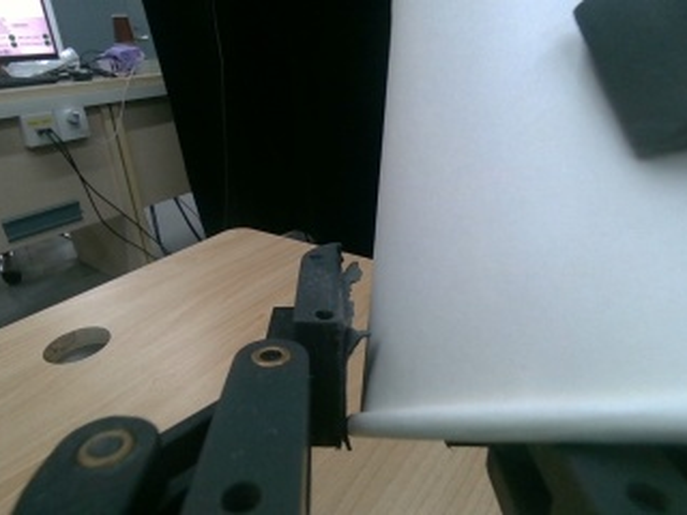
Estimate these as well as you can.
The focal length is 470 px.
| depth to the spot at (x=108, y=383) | 0.32 m. |
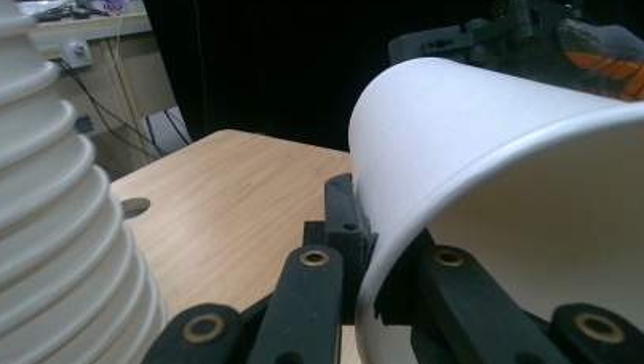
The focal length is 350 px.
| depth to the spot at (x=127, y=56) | 1.42 m. |
